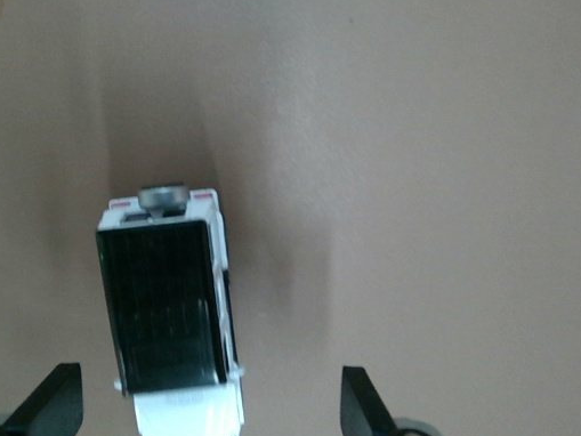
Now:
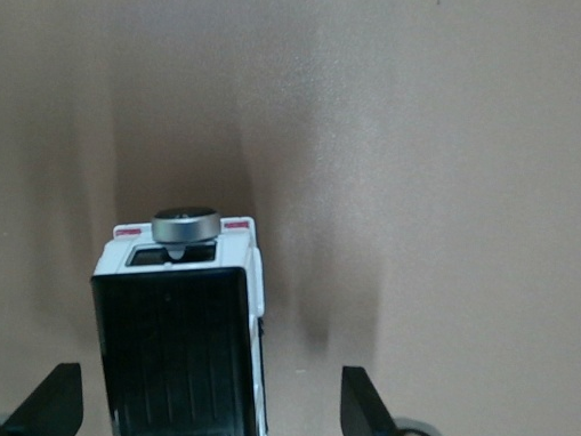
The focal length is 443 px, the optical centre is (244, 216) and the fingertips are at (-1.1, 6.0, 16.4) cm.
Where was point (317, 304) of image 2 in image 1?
[274, 262]
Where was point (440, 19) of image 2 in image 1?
[353, 35]
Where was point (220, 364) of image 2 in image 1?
[192, 293]
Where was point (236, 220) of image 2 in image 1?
[203, 192]
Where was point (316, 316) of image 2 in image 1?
[274, 272]
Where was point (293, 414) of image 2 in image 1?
[259, 351]
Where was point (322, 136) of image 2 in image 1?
[268, 126]
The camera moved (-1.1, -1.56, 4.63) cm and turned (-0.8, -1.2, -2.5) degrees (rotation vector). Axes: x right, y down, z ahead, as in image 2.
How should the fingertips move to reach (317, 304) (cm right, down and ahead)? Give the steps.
Match in image 1: (274, 262)
Lens distortion: small
Without the rotation = (274, 262) rotated by (0.8, 1.2, 2.5) degrees = (281, 257)
Parallax in y = 257 - 304 = -47 px
Pixels from centre = 257 - 216 = 41 px
Depth = (focal length * move down - pixels from centre * move ahead) / parallax = (443 * (-1.56) - 41 * 4.63) / (-47) = (-691.08 - 189.83) / (-47) = -880.91 / (-47) = 18.7 cm
Right of the camera = (x - centre x) * depth / focal length = (317 - 244) * 18.7 / 443 = 3.1 cm
Down from the camera = (y - centre y) * depth / focal length = (304 - 216) * 18.7 / 443 = 3.7 cm
Offset = (right, down, depth) - fingertips = (3.1, 3.7, 18.7) - (-1.1, 6.0, 16.4) = (4.2, -2.3, 2.3) cm
Between the fingers? no
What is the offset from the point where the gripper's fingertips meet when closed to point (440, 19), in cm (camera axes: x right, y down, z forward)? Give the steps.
Match in image 1: (353, 35)
Lens distortion: small
Without the rotation = (353, 35) rotated by (0.8, 1.2, 2.5) degrees = (372, 32)
Parallax in x = 372 - 440 = -68 px
Pixels from centre = 372 - 244 = 128 px
Depth = (focal length * move right - pixels from centre * move ahead) / parallax = (443 * (-1.1) - 128 * 4.63) / (-68) = (-487.3 - 592.64) / (-68) = -1079.94 / (-68) = 15.9 cm
Right of the camera = (x - centre x) * depth / focal length = (440 - 244) * 15.9 / 443 = 7.0 cm
Down from the camera = (y - centre y) * depth / focal length = (19 - 216) * 15.9 / 443 = -7.1 cm
Offset = (right, down, depth) - fingertips = (7.0, -7.1, 15.9) - (-1.1, 6.0, 16.4) = (8.1, -13.1, -0.5) cm
Between the fingers? no
